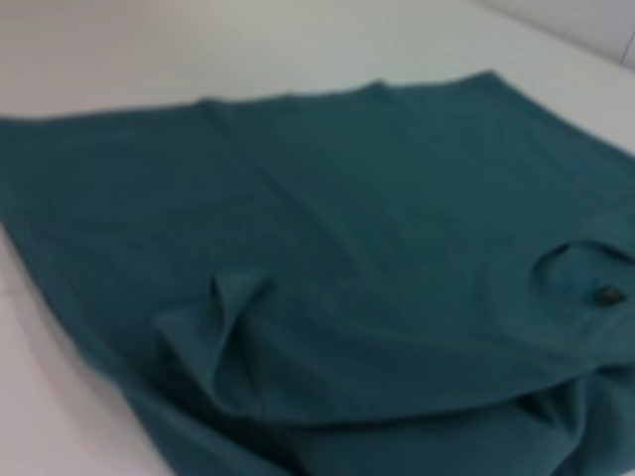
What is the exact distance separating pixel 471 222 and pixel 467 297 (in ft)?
0.286

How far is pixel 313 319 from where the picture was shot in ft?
1.039

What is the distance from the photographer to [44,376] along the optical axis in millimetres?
266

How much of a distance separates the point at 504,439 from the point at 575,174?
31.8 cm

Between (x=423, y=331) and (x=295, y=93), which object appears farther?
(x=295, y=93)

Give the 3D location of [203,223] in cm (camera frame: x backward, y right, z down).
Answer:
(-37.4, -6.7, -1.1)

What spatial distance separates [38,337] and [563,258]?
0.320 metres

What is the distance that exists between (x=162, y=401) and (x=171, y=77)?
370 millimetres

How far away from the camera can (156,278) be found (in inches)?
12.82

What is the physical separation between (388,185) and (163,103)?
7.99 inches

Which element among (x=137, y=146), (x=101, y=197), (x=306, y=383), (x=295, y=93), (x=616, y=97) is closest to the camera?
(x=306, y=383)

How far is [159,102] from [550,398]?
37.5cm

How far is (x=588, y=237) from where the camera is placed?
1.420 feet

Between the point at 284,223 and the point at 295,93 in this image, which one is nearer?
the point at 284,223

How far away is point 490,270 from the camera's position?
0.381m

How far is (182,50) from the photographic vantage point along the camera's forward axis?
0.615 m

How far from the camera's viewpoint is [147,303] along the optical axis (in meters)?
0.308

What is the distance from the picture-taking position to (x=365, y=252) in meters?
0.376

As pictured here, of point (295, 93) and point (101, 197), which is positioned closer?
point (101, 197)

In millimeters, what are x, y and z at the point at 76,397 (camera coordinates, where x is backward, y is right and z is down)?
(-260, -100, 66)

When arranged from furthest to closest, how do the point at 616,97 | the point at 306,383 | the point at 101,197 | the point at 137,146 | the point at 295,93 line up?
the point at 616,97
the point at 295,93
the point at 137,146
the point at 101,197
the point at 306,383

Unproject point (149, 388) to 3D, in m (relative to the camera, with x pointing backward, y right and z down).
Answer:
(-0.266, -0.071, 0.064)

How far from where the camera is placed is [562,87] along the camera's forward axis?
71.4cm
